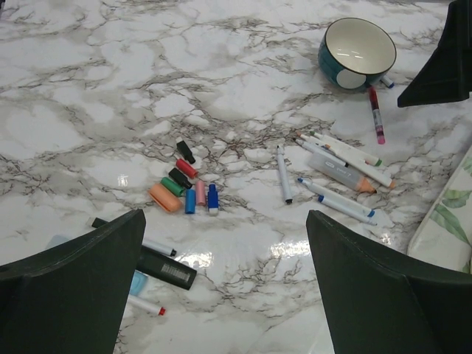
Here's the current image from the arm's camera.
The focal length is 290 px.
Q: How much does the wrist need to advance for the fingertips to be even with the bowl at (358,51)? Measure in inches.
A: approximately 15.0 inches
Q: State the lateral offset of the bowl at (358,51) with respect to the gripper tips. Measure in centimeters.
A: 20.4 centimeters to the right
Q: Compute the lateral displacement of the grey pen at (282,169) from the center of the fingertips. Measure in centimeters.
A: 6.8 centimeters to the right
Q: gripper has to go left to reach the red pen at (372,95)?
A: no
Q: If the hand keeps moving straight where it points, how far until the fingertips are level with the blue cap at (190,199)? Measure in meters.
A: approximately 0.136 meters
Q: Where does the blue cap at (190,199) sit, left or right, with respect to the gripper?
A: left
